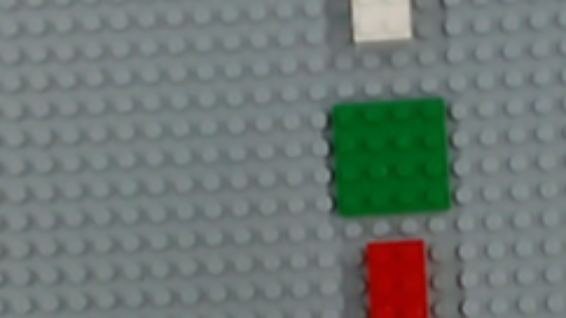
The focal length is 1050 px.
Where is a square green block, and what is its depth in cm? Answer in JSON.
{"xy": [391, 132], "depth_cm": 29.4}
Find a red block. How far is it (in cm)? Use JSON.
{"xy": [391, 256], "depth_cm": 28.8}
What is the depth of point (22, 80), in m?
0.303
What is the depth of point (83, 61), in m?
0.303
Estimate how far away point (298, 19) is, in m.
0.300
